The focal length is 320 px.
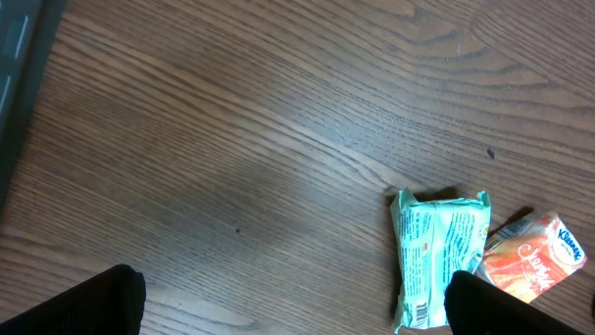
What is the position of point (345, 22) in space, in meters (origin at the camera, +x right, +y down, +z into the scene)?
(0.037, -0.112, 0.246)

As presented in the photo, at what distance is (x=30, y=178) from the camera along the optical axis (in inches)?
9.20

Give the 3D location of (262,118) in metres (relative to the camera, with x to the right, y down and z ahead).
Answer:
(-0.027, -0.038, 0.247)

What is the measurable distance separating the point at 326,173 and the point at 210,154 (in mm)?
93

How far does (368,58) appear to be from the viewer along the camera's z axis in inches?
9.87

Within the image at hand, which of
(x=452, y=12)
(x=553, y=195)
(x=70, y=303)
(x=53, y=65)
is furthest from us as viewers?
(x=553, y=195)

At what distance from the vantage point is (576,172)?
28.1cm

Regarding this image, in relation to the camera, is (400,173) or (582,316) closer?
(400,173)

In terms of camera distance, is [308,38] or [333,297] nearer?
[308,38]

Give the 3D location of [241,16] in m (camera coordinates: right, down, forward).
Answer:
(-0.042, -0.113, 0.238)

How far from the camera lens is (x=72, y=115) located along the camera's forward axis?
0.762 ft

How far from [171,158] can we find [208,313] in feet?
0.430

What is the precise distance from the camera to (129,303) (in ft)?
0.302

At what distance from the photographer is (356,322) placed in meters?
0.273

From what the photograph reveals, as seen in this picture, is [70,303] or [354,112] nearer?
[70,303]

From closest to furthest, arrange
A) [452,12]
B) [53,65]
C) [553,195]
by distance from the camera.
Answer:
1. [53,65]
2. [452,12]
3. [553,195]

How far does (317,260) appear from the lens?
26.3cm

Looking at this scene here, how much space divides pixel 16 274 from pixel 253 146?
21.0cm

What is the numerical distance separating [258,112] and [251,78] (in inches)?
1.01

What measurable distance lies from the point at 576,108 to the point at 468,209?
0.466 ft

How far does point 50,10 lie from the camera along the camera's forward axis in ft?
0.722

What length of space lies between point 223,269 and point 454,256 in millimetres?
181

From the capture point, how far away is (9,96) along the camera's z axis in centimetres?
21.7
